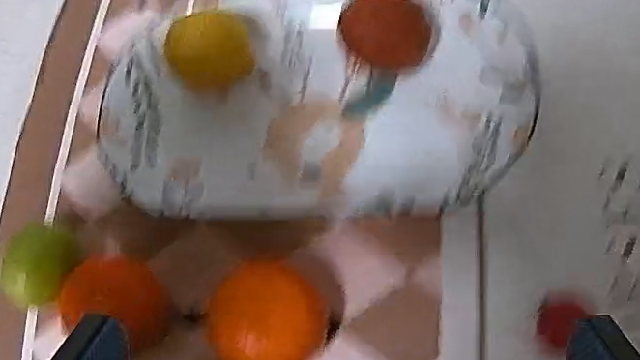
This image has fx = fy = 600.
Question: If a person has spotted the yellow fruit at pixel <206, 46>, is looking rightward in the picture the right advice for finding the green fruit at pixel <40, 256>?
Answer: No

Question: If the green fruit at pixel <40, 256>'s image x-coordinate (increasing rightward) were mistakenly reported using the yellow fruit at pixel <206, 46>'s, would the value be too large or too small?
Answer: Too large

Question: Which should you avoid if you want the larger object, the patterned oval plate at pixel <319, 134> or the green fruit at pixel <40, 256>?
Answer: The green fruit

